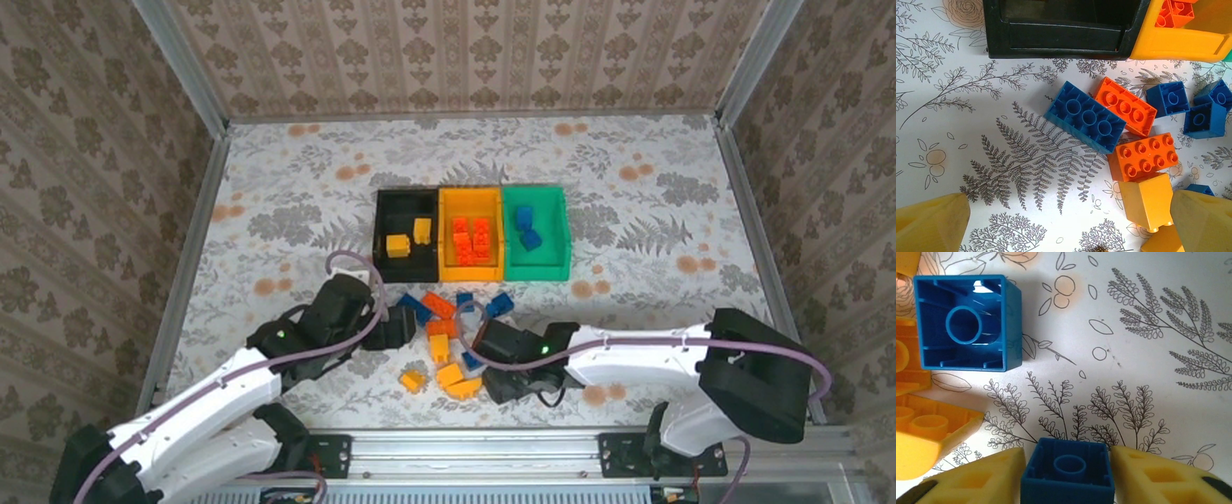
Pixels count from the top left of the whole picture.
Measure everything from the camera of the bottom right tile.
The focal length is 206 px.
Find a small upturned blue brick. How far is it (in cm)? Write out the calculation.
Position in the image: (1065, 475)
Endpoints: (1025, 470), (1111, 470)
Size in the image = 1111 - 1025 = 86 px
Actual size ~ 3.1 cm
Distance from the camera = focal length * actual size / size in the image = 206 * 3.1 / 86 = 7.4 cm
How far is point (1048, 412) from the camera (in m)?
0.096
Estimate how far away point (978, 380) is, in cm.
9.7
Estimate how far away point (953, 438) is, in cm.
7.6
